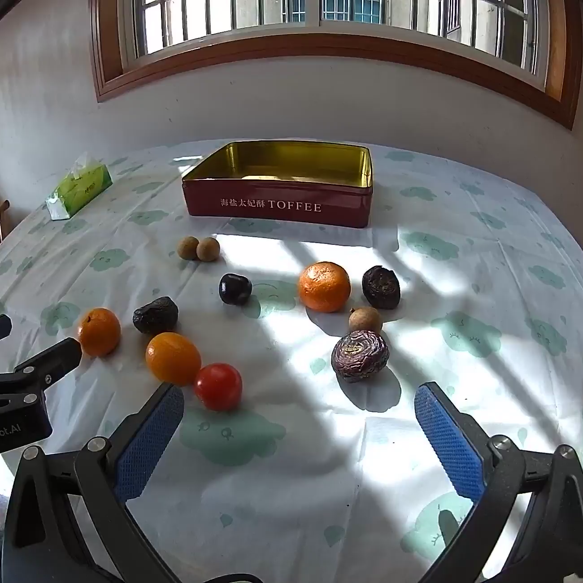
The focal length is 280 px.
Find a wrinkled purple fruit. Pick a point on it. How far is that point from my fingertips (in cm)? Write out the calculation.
Where the fingertips would meet: at (302, 380), depth ≈ 12.9 cm
Wrinkled purple fruit: at (359, 355), depth ≈ 16.8 cm
Ahead = object depth − fingertip depth = 16.8 − 12.9 = 3.9 cm
Right of the fingertips ≈ 3.6 cm
Down from the fingertips ≈ -0.5 cm
Total distance = √(ahead² + right² + down²) = √(3.9² + 3.6² + (-0.5)²) = 5.3 cm
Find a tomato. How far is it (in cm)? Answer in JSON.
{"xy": [217, 383], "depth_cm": 15.6}
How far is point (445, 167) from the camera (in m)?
0.474
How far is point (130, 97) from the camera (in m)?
0.603
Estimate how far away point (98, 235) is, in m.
0.319
